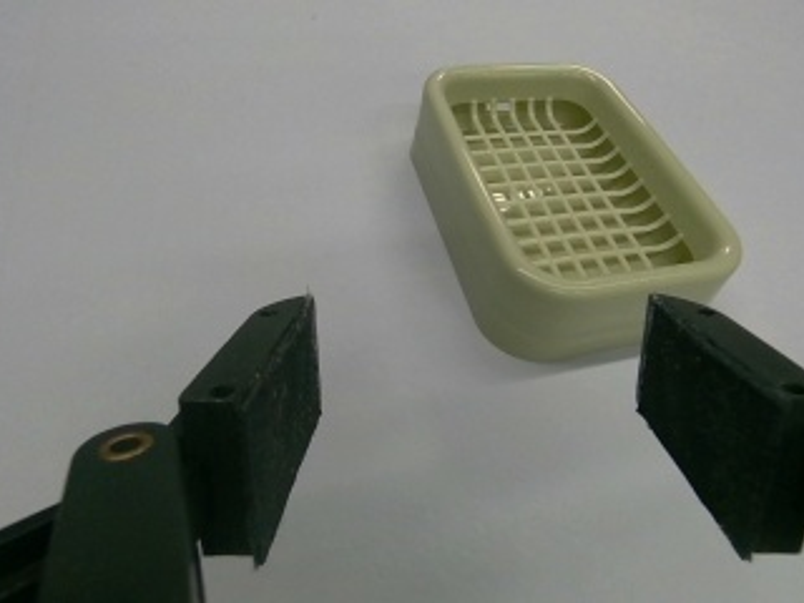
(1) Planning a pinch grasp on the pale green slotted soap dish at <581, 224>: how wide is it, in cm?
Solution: 9.2 cm
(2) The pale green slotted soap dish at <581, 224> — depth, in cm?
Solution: 19.8 cm
